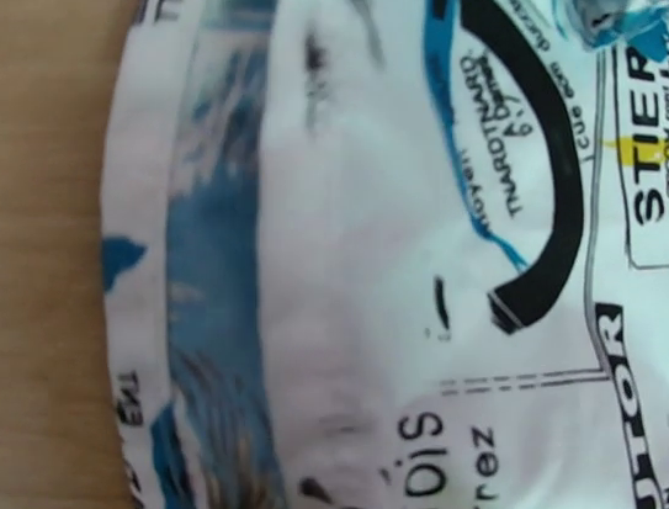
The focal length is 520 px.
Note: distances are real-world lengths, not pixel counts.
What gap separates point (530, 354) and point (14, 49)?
0.370ft

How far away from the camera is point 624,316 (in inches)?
4.08

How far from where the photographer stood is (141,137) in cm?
7.6

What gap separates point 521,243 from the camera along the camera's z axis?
95 millimetres

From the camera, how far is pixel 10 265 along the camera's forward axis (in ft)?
0.24

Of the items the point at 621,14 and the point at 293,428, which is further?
the point at 621,14

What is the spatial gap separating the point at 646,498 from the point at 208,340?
111 millimetres

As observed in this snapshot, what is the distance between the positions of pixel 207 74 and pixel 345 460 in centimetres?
6.2

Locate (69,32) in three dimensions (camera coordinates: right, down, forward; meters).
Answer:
(-0.046, -0.039, 0.074)

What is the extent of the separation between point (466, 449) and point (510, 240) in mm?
40

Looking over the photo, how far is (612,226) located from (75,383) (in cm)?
11.2

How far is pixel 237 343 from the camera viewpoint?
78 mm

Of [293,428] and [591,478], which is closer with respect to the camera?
[293,428]

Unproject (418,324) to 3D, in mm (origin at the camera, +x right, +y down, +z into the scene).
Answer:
(14, 12, 87)

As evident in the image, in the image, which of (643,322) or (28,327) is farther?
(643,322)

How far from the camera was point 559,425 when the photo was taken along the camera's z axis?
0.10 m

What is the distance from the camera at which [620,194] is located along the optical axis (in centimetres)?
10.3

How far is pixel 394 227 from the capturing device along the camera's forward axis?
8.3 cm

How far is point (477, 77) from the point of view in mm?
91

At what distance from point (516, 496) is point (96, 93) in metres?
0.11

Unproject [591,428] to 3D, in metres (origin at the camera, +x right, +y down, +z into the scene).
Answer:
(0.057, 0.037, 0.099)
